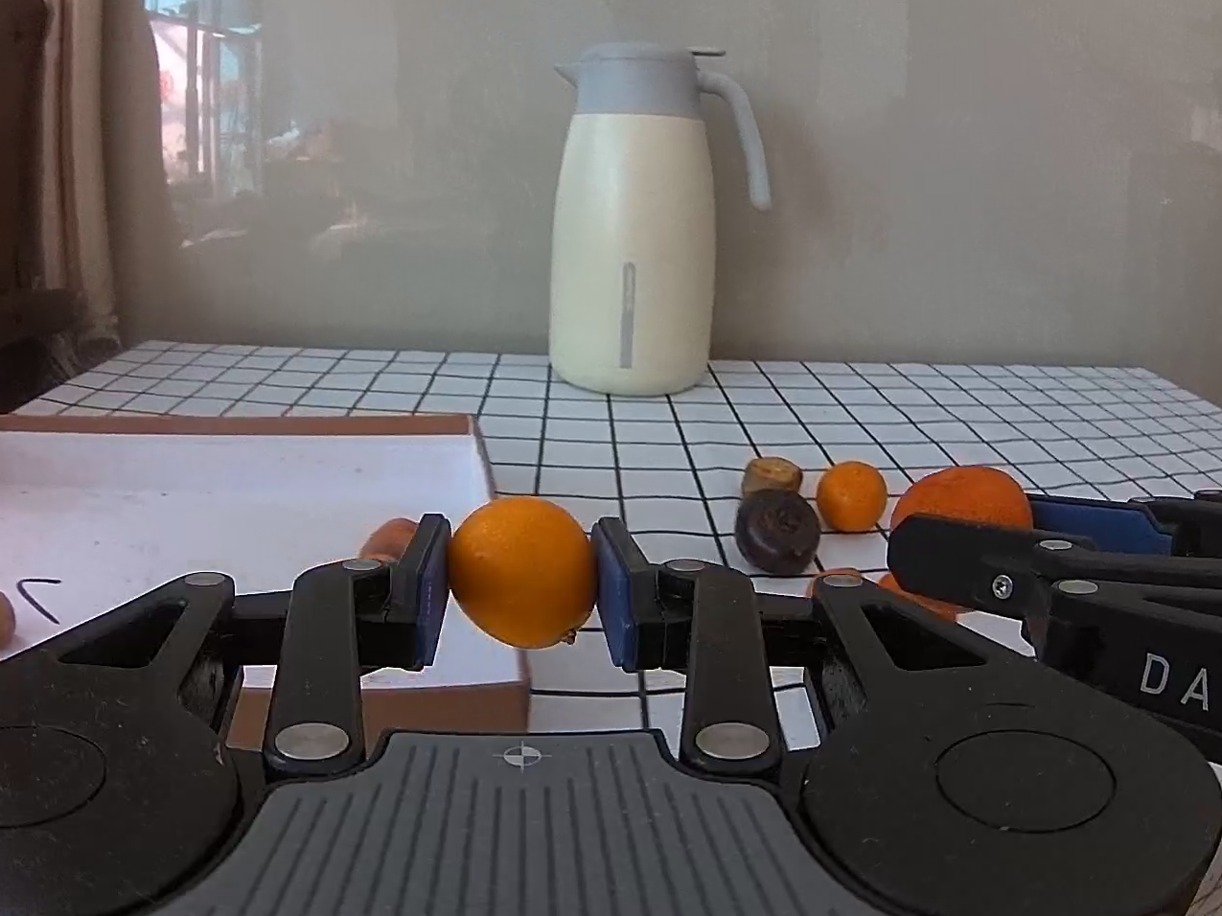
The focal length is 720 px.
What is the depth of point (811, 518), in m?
0.318
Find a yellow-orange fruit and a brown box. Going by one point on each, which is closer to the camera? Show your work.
Yellow-orange fruit: at (521, 570), depth ≈ 13.2 cm
Brown box: at (141, 429), depth ≈ 36.2 cm
Comparison: 13.2 < 36.2
Closer to the camera: yellow-orange fruit
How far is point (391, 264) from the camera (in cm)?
68.6
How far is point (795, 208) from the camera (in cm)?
64.0
